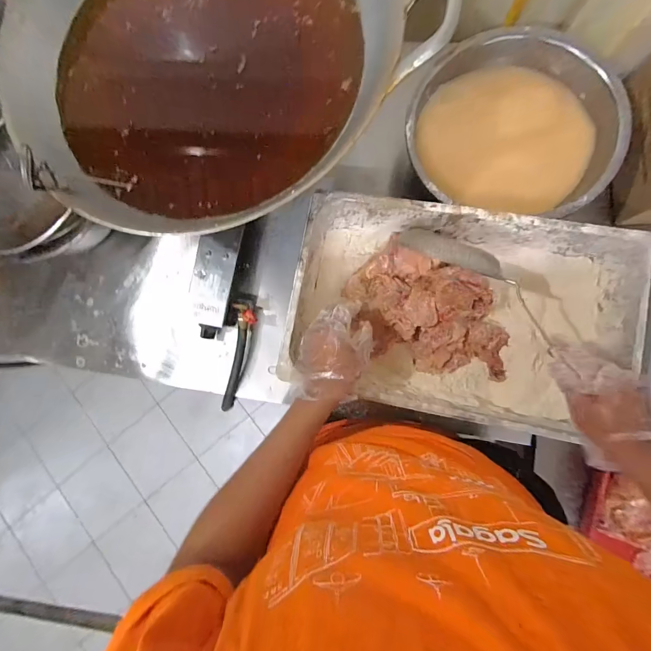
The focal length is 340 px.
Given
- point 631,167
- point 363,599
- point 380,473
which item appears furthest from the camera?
point 631,167

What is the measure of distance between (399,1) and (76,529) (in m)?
2.13

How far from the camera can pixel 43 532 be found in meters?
1.46

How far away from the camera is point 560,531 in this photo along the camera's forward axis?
0.892 feet

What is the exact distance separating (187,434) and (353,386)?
3.953 feet

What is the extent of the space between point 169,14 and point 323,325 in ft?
1.73

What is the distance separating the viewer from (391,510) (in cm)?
31.1

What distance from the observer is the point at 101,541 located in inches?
60.00

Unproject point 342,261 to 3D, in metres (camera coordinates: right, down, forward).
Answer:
(0.032, -0.129, 0.680)

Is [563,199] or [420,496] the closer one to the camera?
[420,496]

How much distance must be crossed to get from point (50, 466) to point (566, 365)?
188.0cm

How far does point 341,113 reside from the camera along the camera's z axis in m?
0.48

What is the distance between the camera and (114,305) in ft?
2.37

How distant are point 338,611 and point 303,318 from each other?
1.436ft

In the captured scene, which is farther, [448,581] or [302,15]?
[302,15]

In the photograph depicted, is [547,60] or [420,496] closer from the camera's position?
[420,496]

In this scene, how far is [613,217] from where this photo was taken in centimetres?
67.0

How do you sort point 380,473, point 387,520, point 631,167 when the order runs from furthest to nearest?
point 631,167 → point 380,473 → point 387,520

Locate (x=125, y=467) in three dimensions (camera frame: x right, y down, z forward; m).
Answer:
(-0.906, 0.636, 1.482)

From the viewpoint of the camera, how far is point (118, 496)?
4.856 ft

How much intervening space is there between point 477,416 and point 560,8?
849 millimetres

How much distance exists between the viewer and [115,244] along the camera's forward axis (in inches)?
28.39

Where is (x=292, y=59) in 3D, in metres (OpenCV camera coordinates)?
(-0.049, -0.388, 0.490)
